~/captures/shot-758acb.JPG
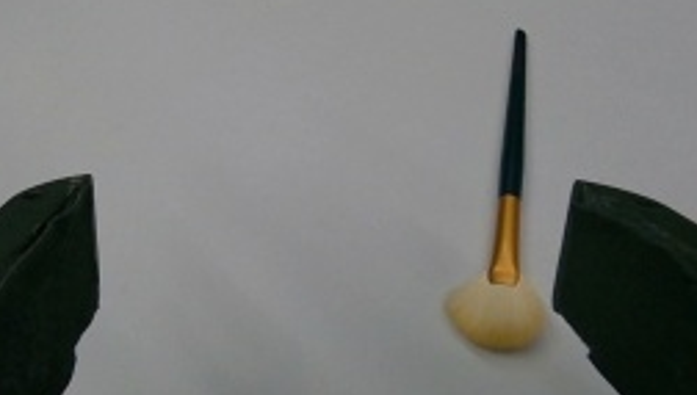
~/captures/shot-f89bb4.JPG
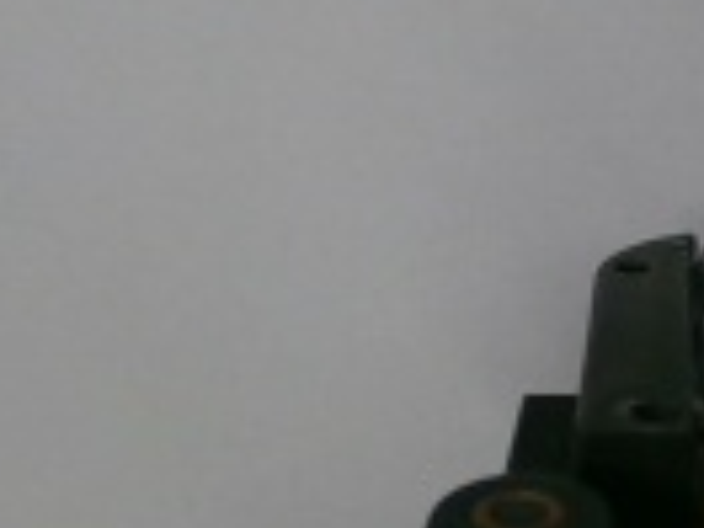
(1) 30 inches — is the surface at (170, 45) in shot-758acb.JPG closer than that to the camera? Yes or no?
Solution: Yes
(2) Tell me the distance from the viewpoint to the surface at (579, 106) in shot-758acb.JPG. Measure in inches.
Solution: 9.9 inches
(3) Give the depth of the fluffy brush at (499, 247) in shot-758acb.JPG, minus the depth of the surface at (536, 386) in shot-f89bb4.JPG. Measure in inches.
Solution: 3.3 inches
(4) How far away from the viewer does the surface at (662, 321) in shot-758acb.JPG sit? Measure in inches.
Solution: 3.2 inches
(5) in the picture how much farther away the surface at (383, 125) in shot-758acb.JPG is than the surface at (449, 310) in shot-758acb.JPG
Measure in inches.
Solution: 2.1 inches
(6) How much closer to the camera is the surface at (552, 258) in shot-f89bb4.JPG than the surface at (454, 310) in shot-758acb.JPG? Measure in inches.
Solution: 2.8 inches
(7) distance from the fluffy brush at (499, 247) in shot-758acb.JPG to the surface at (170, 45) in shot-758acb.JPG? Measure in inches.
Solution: 7.1 inches
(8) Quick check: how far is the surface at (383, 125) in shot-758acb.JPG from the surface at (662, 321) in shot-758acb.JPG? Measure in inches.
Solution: 6.7 inches
